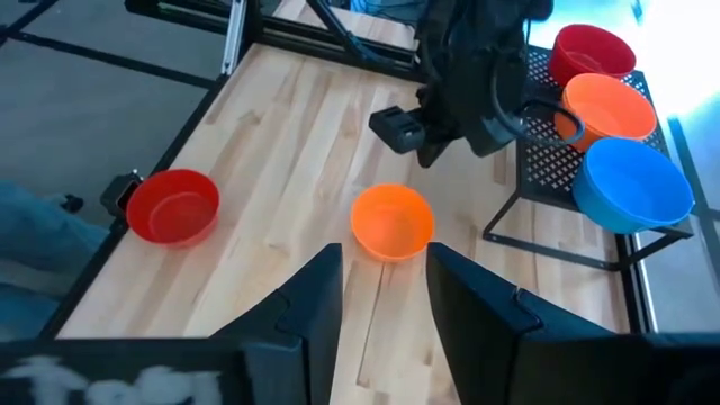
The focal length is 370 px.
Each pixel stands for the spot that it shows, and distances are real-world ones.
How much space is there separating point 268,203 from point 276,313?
20.09 inches

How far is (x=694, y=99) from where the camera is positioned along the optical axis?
223.6cm

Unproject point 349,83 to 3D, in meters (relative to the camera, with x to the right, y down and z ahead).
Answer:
(-0.017, -0.229, 0.722)

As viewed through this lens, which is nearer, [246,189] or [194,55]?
[246,189]

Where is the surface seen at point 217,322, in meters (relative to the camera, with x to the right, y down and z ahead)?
(-0.177, 0.155, 0.462)

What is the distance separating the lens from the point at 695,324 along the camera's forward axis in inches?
56.21

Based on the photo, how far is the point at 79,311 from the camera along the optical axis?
45.0 cm

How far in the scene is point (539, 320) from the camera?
64 millimetres

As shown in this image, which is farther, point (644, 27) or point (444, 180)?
point (644, 27)

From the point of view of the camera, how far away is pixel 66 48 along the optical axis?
6.130 ft

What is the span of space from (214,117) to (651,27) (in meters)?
3.361

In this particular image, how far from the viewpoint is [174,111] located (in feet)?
5.617

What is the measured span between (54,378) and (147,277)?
1.707ft

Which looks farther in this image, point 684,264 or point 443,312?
point 684,264

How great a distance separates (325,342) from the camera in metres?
0.075

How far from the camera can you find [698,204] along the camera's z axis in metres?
1.771

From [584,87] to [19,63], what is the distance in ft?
7.870

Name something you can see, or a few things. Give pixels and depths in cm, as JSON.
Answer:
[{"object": "black rack", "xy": [540, 159], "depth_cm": 48.4}, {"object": "orange mini bowl", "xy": [393, 221], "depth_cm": 56.3}]
